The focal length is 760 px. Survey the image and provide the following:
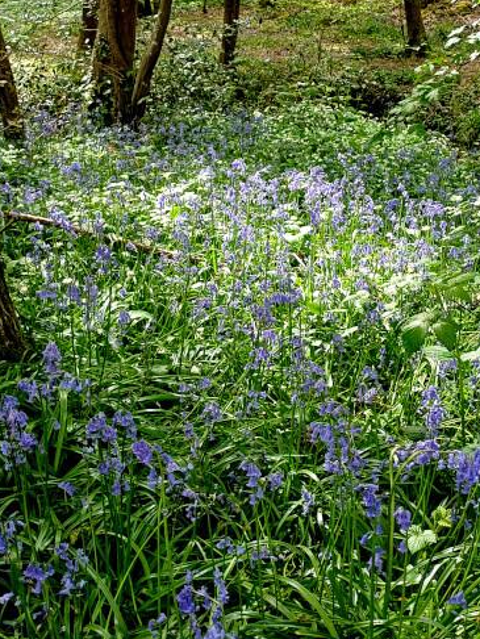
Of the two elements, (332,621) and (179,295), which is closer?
(332,621)

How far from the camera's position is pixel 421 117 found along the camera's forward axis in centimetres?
998

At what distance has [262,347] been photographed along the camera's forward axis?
3.53 metres

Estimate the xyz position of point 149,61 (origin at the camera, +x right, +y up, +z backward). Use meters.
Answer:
(-1.12, 3.18, -9.05)

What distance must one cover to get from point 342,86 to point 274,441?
969cm

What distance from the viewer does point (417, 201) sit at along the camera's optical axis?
19.4 ft

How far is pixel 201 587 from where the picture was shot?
2.74m

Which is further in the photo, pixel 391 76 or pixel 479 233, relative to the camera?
pixel 391 76

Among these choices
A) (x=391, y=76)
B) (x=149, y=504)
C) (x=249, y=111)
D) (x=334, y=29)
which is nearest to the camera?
(x=149, y=504)

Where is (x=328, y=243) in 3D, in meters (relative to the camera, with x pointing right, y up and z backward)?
(0.58, 0.50, -4.99)

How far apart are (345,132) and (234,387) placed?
588 cm

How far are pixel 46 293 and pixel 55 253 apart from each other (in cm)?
92

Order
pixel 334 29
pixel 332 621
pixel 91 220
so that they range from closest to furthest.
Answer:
pixel 332 621
pixel 91 220
pixel 334 29

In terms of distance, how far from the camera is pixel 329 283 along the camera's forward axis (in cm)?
435

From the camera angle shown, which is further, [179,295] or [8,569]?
[179,295]

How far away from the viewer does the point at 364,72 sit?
1265cm

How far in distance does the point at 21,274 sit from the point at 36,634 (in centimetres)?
250

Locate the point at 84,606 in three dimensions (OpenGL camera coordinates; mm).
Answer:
(-497, -901, -2601)

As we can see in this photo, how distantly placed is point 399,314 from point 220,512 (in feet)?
5.59

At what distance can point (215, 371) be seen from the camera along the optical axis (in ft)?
12.1

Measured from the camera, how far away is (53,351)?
295cm

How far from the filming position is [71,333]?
12.2ft

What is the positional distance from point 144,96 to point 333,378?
6559 mm
